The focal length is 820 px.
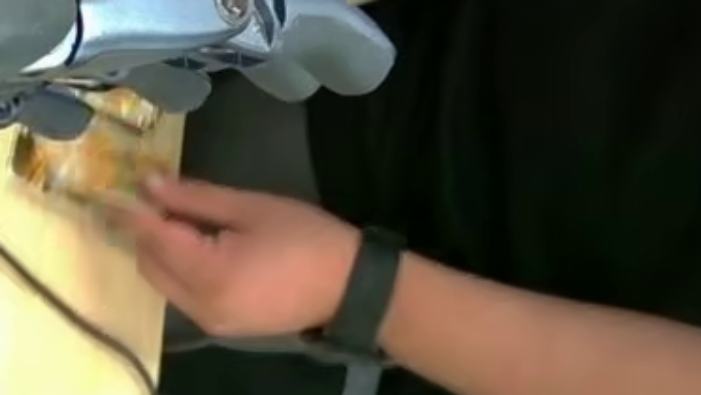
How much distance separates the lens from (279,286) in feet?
1.336

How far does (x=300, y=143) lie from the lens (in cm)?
52.1

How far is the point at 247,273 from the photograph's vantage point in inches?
15.87

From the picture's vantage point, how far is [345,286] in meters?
0.419
